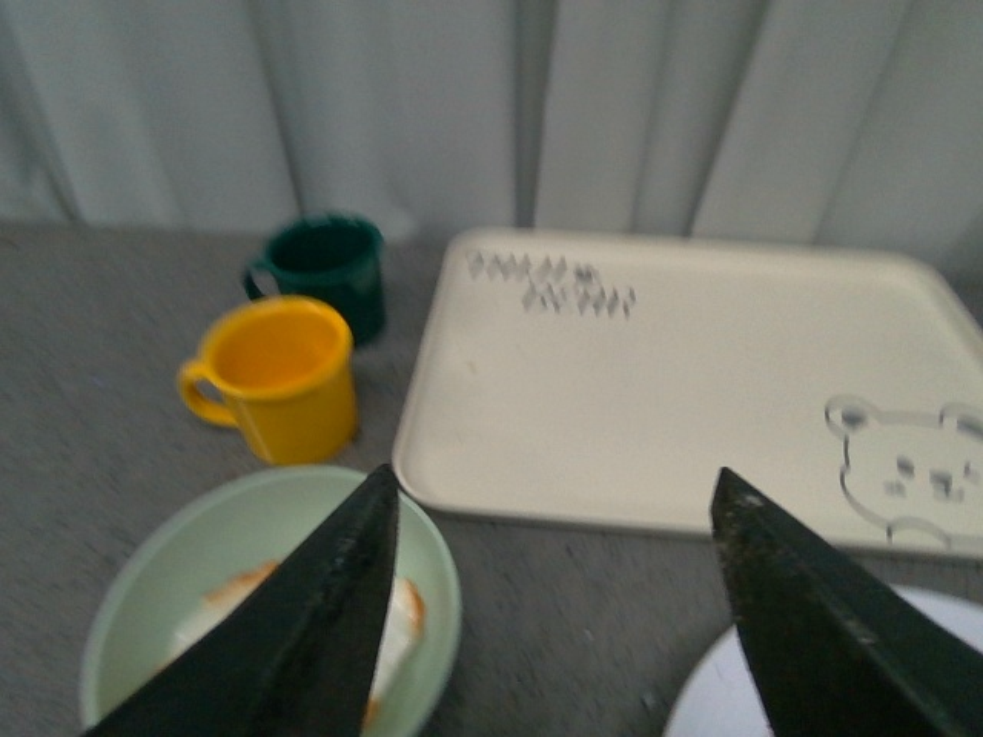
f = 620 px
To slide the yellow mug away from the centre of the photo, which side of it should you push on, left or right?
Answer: right
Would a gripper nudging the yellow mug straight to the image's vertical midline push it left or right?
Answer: right
